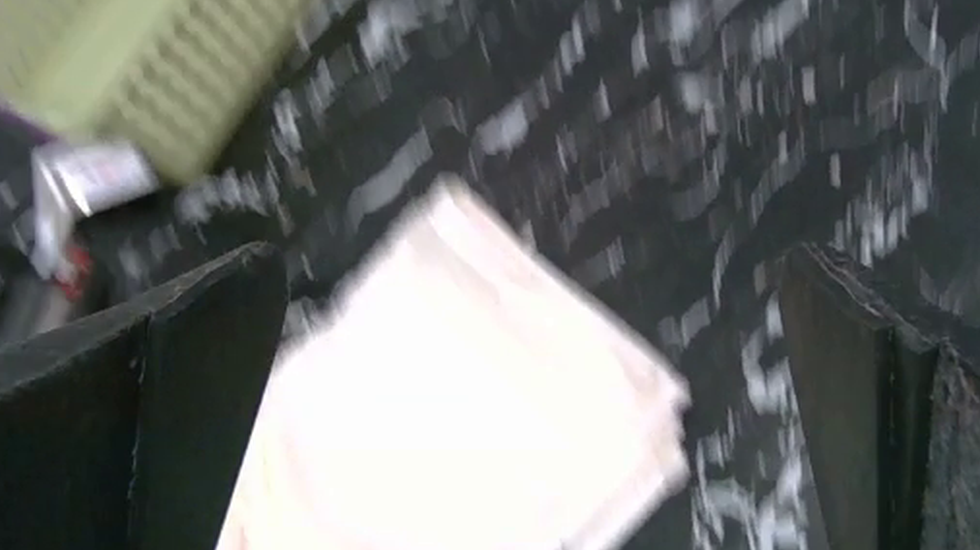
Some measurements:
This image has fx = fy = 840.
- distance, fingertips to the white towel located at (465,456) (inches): 9
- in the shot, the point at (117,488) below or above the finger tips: below
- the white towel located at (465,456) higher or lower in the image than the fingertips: lower
